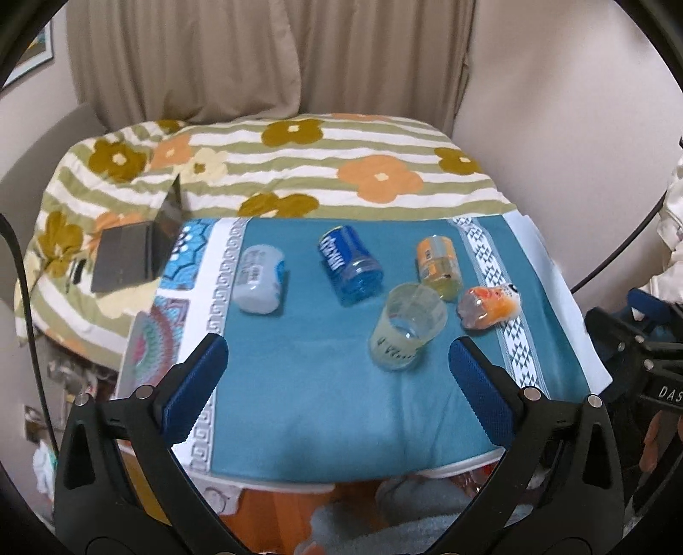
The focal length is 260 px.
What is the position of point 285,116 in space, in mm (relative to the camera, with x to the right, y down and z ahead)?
(-256, -682, 1093)

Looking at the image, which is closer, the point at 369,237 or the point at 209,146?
the point at 369,237

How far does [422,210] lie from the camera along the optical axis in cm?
75.5

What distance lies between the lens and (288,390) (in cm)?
27.6

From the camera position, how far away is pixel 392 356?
0.259 metres

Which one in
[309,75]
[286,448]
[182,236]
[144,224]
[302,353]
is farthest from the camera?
[309,75]

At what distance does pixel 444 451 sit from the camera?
229mm

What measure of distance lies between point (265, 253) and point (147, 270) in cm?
50.1

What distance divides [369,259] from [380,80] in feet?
4.199

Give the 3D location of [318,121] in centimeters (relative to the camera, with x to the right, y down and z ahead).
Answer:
(-9.4, -61.2, 104.4)

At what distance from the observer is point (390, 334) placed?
0.768ft

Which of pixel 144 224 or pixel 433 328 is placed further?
pixel 144 224

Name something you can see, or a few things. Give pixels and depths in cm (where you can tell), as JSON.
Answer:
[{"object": "teal cloth", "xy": [307, 384], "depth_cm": 28.2}, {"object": "laptop", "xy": [132, 252], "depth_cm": 60.1}, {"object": "flowered quilt", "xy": [299, 171], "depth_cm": 84.5}, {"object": "green-and-white label", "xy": [406, 331]}]

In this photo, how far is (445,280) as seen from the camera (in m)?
0.322

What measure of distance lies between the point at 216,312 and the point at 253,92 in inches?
47.27

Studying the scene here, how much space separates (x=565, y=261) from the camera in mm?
682

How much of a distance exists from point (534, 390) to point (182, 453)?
338mm

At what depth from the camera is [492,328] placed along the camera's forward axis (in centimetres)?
33.5
